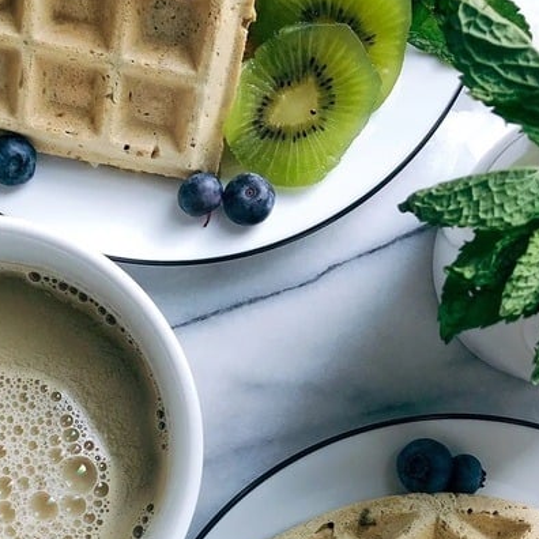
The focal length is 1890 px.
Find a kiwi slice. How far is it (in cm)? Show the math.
Location: (301, 102)
Endpoints: (257, 172), (349, 27)
Span in the image = √((349 - 257)² + (172 - 27)²) = 172 px
Actual span ≈ 4.3 cm
Depth = focal length · actual span / span in the image = 1890 · 4.3 / 172 = 47.2 cm
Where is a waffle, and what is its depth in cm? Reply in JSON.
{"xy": [106, 25], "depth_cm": 47.3}
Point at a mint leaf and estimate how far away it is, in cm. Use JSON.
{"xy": [502, 198], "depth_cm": 41.3}
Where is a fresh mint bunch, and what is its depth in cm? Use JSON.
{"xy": [531, 207], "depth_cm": 41.2}
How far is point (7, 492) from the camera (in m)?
0.449
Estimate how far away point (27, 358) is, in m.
0.452
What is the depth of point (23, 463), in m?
0.450
